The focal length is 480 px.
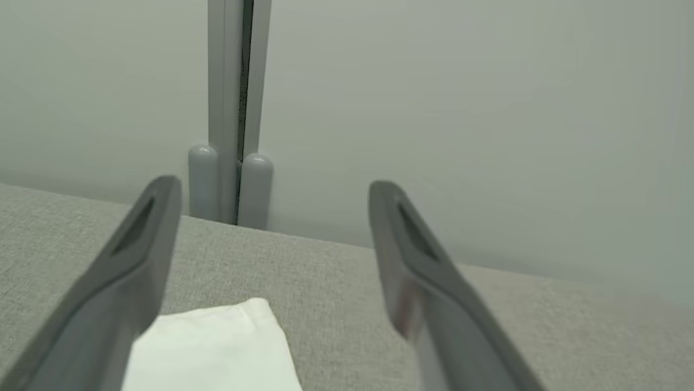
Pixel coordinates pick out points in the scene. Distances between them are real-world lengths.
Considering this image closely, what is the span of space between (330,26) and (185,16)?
15.2 centimetres

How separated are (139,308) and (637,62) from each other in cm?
53.7

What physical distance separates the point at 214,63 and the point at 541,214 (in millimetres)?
431

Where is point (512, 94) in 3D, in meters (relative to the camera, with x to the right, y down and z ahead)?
(0.169, -0.106, 0.517)

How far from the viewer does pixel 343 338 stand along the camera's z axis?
0.882 feet

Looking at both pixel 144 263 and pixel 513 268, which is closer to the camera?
pixel 144 263

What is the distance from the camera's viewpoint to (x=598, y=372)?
0.294 meters

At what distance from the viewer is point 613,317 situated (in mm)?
341

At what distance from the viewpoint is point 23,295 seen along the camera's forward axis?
23.9 cm

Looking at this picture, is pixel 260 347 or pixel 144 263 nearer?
pixel 144 263

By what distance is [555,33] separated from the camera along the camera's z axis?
47.4 cm

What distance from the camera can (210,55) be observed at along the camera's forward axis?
1.644ft

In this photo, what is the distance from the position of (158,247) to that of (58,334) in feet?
0.083

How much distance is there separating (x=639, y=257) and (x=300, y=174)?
44.1 cm

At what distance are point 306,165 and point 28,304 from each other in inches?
15.16

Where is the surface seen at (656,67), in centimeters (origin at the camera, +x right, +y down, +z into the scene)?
(29.7, -12.5, 49.3)

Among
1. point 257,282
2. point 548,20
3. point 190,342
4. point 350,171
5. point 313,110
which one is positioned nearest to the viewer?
point 190,342

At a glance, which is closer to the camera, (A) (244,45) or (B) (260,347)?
(B) (260,347)

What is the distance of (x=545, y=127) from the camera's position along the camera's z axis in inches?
21.24

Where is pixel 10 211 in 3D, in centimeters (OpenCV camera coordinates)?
(-22.6, 1.2, 29.0)

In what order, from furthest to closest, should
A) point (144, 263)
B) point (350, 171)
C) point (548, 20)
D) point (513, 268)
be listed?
point (513, 268) > point (350, 171) > point (548, 20) > point (144, 263)

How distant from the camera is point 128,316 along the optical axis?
7.8 centimetres

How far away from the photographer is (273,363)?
9.54 inches
